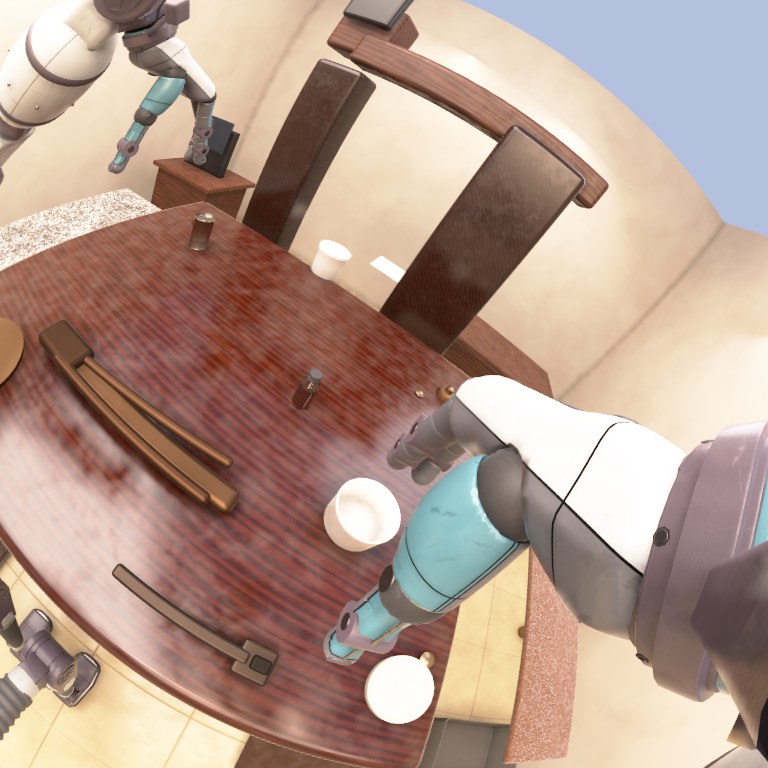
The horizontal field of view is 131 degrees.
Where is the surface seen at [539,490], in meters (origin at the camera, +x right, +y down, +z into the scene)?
(0.039, 0.027, 0.075)

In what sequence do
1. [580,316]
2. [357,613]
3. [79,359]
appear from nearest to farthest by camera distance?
[357,613]
[79,359]
[580,316]

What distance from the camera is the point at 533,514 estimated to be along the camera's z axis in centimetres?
7.4

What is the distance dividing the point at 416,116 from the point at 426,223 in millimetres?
830

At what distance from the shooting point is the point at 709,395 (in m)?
1.198

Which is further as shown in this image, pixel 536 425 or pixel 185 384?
pixel 185 384

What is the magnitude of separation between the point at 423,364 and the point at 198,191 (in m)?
1.605

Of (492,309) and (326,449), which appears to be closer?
(326,449)

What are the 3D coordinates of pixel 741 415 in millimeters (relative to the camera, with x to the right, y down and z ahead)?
(1722, 152, 943)

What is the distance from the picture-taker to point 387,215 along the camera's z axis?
2.306m

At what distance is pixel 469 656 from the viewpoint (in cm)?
114.6

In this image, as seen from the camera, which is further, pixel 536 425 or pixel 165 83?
pixel 165 83

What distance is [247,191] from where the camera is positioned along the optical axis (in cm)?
245.2

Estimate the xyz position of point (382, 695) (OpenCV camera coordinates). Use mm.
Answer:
(-2, 434, 324)

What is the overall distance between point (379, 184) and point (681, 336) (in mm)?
2398

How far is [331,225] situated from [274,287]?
193.1 cm

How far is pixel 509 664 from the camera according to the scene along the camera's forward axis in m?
1.180

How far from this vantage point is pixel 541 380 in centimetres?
186.9

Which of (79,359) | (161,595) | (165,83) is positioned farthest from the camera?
(79,359)

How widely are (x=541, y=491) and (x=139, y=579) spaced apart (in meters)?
0.446

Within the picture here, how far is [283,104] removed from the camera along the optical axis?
1948mm

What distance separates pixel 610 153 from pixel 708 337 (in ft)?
4.557

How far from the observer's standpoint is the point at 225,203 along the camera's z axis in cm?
165.6
